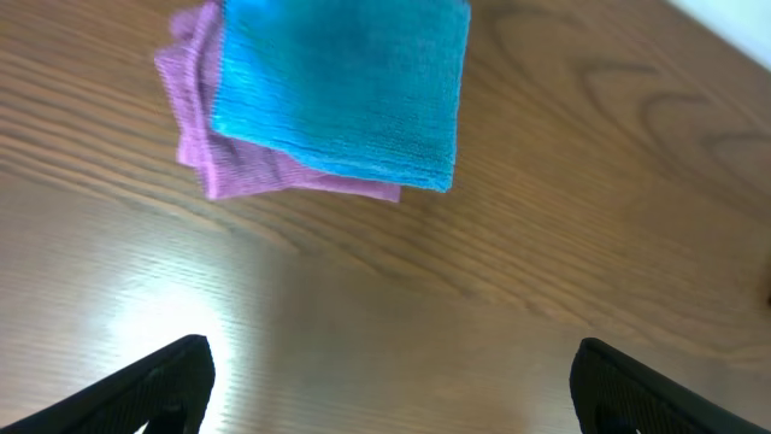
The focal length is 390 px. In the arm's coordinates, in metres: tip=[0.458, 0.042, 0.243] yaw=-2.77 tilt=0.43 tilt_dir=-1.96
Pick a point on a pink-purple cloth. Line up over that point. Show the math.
Pink-purple cloth: pixel (245, 169)
Going straight down, the gripper lands at: (297, 214)
Offset right in the picture: about -0.038 m
Offset up in the picture: about 0.041 m
Picture right, in the arm's axes = (cos(yaw), sin(yaw)) = (cos(-2.77), sin(-2.77)) = (-0.932, -0.363)
Picture up, in the arm's axes = (-sin(yaw), cos(yaw)) = (0.363, -0.932)
Move = offset right * picture right + offset up * picture up = -0.038 * (-0.932, -0.363) + 0.041 * (0.363, -0.932) = (0.050, -0.024) m
Goal = tip + move = (0.458, 0.042) + (0.050, -0.024) = (0.508, 0.018) m
Length of the move = sqrt(0.050^2 + (-0.024)^2) = 0.055 m
Lined up before moving (within 0.02 m)? 0.055 >= 0.02, so no
